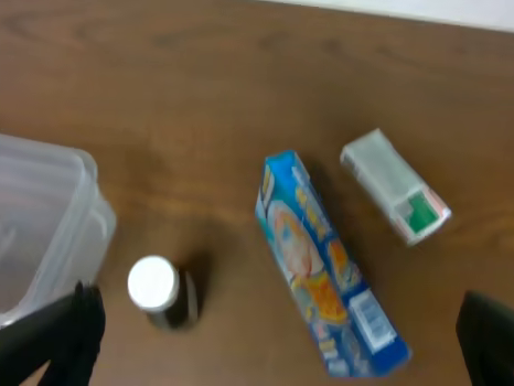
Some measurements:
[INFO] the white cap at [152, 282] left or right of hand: left
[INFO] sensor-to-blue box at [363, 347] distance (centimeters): 24
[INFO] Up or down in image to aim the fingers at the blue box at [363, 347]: down
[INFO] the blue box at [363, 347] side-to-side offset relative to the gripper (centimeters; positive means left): -5
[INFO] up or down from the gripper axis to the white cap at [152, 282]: down
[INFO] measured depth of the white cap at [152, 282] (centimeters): 23
